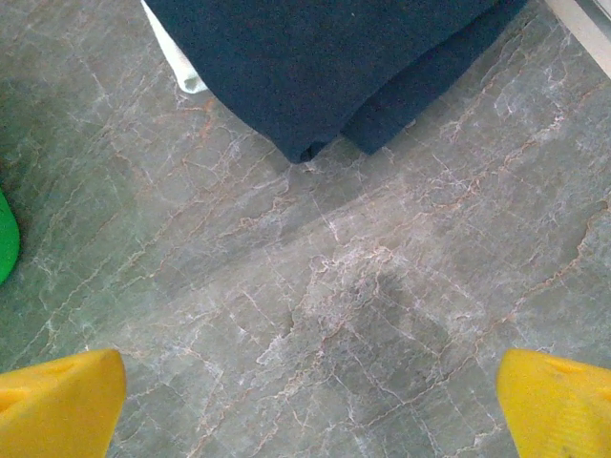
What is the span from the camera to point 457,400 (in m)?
0.19

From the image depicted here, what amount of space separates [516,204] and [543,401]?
0.15 meters

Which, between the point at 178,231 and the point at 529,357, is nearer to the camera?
the point at 529,357

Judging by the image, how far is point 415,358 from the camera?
0.20 meters

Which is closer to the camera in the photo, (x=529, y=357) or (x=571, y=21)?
(x=529, y=357)

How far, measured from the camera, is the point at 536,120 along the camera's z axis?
20.7 centimetres

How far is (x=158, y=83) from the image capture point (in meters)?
0.25

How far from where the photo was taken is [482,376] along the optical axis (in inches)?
7.42

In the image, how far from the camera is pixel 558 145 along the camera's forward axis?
0.20 meters

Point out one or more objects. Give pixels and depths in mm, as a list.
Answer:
- navy shirt (325, 67): 154 mm
- basket (5, 239): 236 mm

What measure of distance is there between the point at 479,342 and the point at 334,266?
0.09 meters

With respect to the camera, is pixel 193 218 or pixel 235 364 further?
pixel 193 218

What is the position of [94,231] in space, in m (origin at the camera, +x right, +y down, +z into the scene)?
(-0.140, 0.004, 0.242)

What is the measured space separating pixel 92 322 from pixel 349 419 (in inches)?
6.54

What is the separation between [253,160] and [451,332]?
15.0 centimetres

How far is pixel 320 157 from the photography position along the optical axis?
8.83 inches

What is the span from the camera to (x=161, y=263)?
0.23 metres

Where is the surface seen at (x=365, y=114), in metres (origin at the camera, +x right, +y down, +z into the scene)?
(0.027, -0.054, 0.182)
